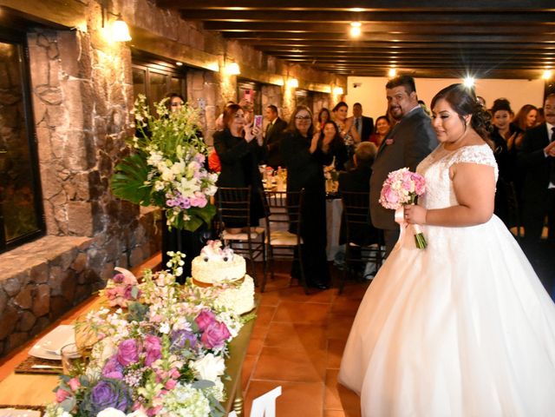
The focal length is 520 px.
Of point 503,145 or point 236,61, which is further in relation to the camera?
point 236,61

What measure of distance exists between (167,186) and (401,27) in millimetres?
5489

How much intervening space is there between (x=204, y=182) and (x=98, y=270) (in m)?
2.30

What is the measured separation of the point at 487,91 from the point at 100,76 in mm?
15023

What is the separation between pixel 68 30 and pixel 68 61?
226 millimetres

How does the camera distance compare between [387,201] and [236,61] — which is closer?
[387,201]

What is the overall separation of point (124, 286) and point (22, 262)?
6.84ft

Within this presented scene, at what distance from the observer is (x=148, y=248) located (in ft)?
18.3

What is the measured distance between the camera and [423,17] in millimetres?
6223

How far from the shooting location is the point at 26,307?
3619 mm

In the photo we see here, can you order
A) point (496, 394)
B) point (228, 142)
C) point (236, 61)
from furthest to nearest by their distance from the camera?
point (236, 61)
point (228, 142)
point (496, 394)

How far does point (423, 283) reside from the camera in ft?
8.45

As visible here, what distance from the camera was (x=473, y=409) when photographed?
7.60ft

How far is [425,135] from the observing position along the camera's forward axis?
3166mm

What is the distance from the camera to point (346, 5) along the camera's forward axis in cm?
553

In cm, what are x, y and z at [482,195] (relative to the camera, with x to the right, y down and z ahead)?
(92, -6, 234)

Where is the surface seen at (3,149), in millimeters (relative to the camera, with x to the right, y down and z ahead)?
(-1988, -424, 3781)

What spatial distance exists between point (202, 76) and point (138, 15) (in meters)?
2.17

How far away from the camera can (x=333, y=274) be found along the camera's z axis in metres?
5.30

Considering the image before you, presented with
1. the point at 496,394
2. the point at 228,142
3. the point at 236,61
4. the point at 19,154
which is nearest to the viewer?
the point at 496,394

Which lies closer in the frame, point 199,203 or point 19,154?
point 199,203

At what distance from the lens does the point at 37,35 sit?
4.00 metres

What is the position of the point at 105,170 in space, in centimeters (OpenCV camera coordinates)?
(-150, -33, 456)
